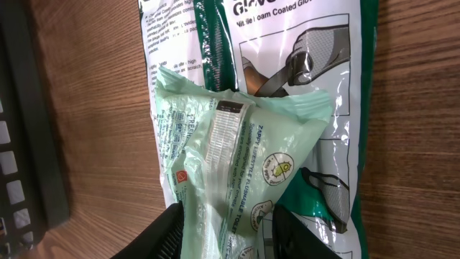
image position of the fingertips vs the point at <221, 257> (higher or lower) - higher
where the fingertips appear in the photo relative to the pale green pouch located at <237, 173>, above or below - below
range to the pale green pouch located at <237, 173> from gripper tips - 20 mm
